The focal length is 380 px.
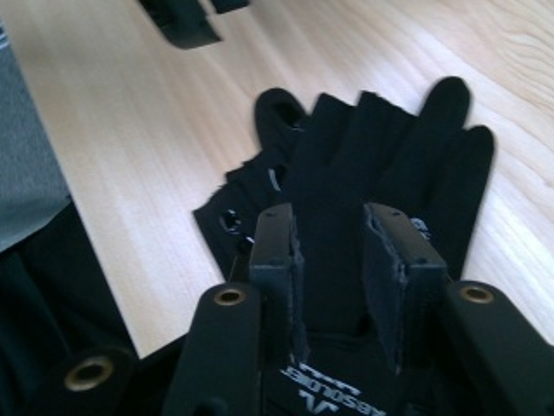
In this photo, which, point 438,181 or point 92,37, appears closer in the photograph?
point 438,181

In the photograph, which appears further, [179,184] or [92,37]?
[92,37]

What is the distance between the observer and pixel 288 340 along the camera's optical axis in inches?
2.95

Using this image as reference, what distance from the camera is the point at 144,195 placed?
224 millimetres

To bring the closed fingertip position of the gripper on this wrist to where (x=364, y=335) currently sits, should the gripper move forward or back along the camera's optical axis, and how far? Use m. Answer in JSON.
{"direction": "forward", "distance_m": 0.046}

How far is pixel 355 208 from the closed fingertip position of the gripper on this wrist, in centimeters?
7.5

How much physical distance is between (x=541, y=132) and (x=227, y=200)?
174 mm

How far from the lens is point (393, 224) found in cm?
8.9

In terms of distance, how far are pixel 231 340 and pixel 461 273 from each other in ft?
0.475

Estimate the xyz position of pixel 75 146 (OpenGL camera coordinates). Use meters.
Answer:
(-0.125, 0.038, -0.240)

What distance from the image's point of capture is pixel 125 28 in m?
0.259

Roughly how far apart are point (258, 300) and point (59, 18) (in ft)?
0.949

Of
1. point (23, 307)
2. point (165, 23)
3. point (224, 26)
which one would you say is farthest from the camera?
point (23, 307)

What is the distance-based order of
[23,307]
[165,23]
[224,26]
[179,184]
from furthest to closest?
[23,307], [224,26], [179,184], [165,23]

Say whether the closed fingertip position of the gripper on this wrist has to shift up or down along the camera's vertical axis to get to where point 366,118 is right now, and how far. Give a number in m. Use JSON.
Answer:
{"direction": "up", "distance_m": 0.054}

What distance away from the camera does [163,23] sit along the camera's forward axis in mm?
162

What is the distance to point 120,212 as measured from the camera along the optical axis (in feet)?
0.732

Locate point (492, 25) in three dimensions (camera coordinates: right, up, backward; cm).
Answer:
(12.9, 10.9, -21.7)

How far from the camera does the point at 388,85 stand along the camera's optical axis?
218 millimetres

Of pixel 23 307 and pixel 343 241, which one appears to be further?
pixel 23 307

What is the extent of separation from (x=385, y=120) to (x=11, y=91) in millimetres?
1226

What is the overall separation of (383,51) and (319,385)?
189 millimetres

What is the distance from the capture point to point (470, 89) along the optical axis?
209mm

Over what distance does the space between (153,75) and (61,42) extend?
7.5 centimetres

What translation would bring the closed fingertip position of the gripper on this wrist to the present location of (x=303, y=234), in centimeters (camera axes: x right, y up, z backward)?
(-0.1, -0.5, -7.3)

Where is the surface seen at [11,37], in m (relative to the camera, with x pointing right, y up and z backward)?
(-0.184, 0.119, -0.270)

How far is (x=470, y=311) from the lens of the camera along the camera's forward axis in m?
0.063
